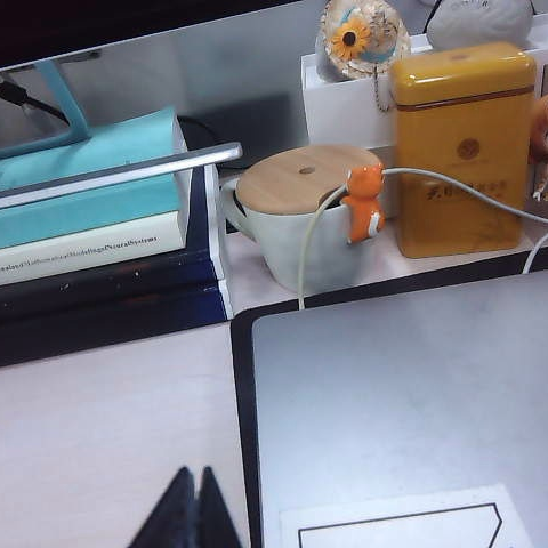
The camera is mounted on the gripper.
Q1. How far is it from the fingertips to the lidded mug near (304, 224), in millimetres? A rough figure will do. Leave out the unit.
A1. 253

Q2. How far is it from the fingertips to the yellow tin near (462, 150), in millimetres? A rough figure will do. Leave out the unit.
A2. 319

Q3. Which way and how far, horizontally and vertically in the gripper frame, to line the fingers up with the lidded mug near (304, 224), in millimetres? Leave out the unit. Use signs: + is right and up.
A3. [40, -67]

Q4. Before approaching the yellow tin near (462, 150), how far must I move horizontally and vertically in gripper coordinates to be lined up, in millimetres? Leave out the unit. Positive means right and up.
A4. [146, -31]

